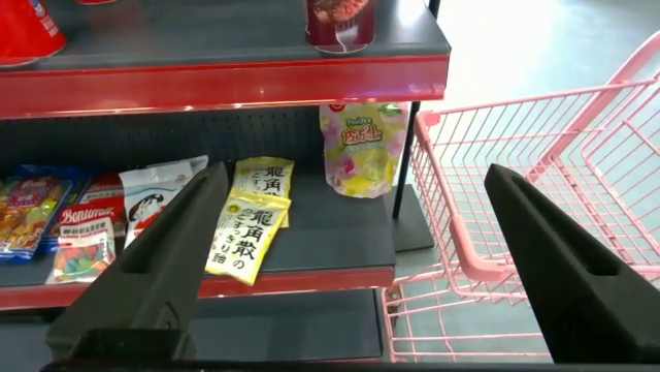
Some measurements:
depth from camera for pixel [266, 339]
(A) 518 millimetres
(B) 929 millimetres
B
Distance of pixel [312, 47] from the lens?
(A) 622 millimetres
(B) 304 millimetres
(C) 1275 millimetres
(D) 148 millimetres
B
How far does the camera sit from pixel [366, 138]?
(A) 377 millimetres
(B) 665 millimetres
B
